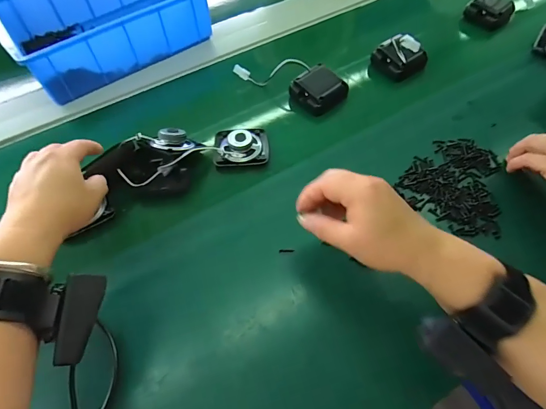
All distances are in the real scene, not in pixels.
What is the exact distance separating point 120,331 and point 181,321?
0.063 metres

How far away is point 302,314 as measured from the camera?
405 mm

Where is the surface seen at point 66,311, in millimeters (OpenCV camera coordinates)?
(-160, 83, 277)

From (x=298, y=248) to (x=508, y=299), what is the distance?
0.214 m

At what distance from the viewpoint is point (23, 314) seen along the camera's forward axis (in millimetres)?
255

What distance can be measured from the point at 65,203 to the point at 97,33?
0.320 meters

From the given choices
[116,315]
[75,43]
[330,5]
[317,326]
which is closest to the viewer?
[116,315]

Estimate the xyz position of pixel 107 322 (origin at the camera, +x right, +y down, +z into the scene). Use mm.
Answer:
(-164, 118, 356)

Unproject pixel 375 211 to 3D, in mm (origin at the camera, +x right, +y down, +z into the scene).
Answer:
(82, 6, 284)

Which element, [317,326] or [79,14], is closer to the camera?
[317,326]

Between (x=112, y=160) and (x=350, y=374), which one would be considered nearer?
(x=350, y=374)

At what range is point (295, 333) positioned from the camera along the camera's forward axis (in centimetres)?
40.2

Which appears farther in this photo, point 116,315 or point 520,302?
point 116,315

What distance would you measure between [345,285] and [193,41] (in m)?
0.466

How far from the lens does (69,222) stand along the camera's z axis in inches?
11.96

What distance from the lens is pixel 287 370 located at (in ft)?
1.292

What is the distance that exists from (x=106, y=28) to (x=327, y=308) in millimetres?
476

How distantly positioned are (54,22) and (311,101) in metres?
0.472

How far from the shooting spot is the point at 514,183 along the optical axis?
456mm

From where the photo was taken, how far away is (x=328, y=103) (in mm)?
519

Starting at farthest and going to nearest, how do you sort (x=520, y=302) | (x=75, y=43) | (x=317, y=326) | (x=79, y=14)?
(x=79, y=14) → (x=75, y=43) → (x=317, y=326) → (x=520, y=302)

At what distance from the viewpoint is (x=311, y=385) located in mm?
385

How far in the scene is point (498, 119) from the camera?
22.08 inches
